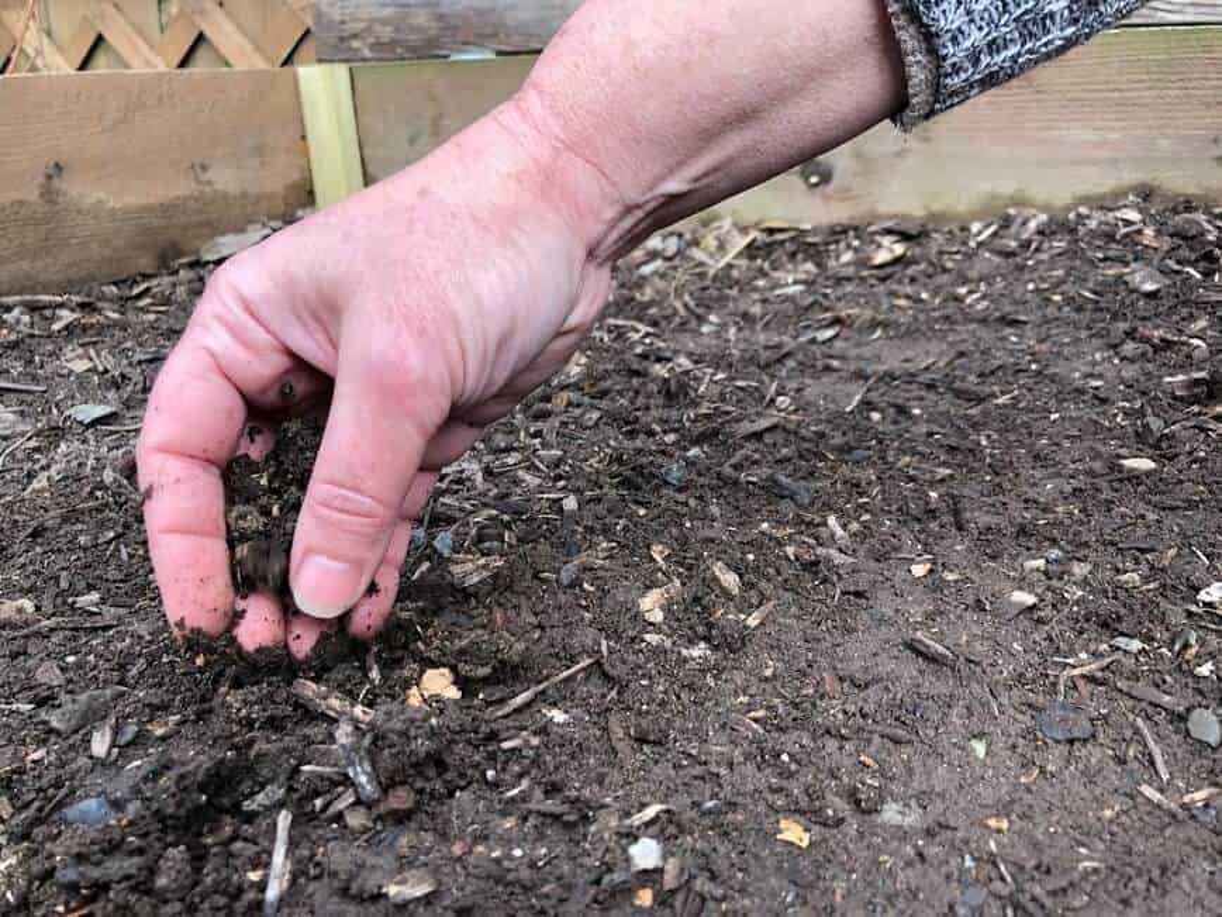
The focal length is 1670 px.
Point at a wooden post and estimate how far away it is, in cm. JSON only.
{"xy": [331, 131], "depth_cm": 120.2}
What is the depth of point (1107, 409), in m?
0.87
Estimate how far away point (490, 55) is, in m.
1.19
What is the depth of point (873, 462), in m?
0.85
